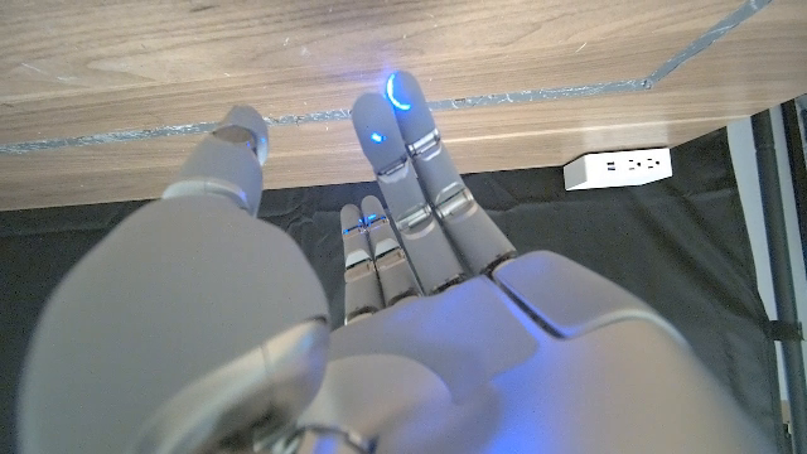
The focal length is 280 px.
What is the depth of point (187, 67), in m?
0.211
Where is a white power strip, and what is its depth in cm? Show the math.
Position in the image: (614, 169)
Opposite edges: (616, 151), (618, 185)
Span in pixels = √((618 − 616)² + (185 − 151)²) = 34 px
True span ≈ 6.1 cm
Distance from the camera = focal length × true span ÷ span in pixels = 280 × 6.1 ÷ 34 = 50.2 cm
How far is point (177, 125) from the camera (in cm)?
29.2
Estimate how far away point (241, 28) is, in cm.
17.9
